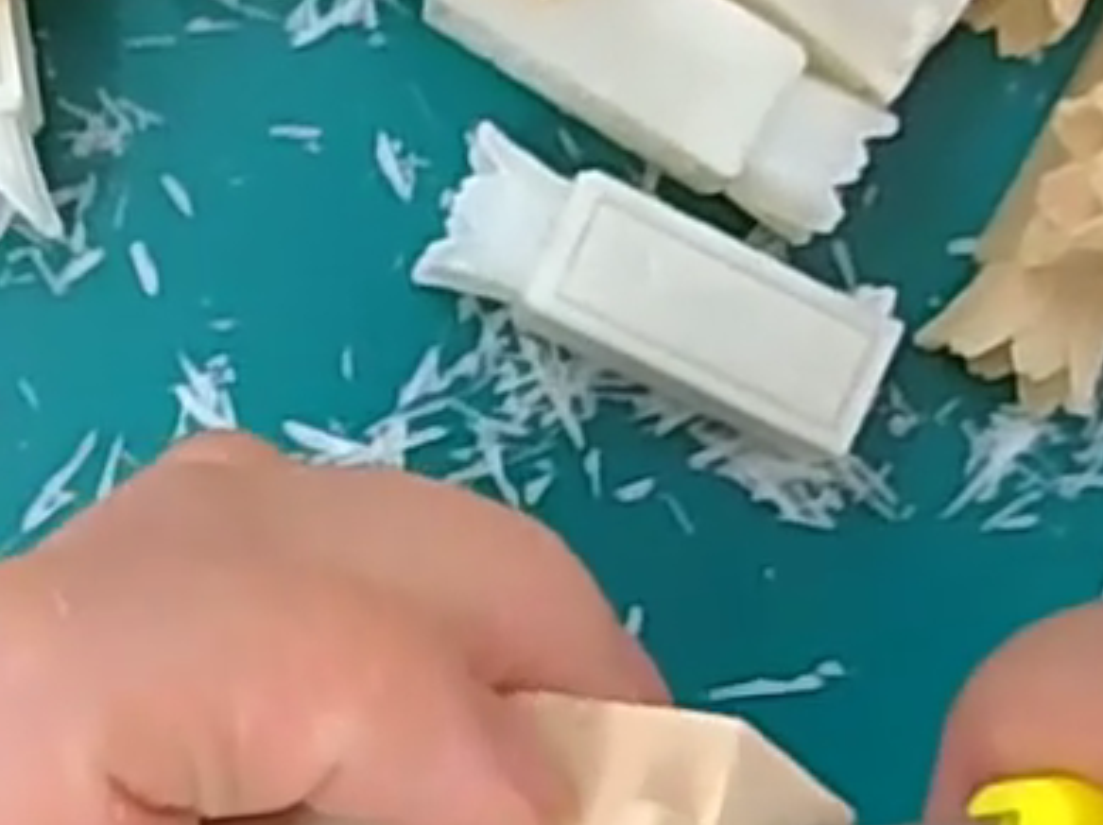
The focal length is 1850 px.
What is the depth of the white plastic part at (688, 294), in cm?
25.1
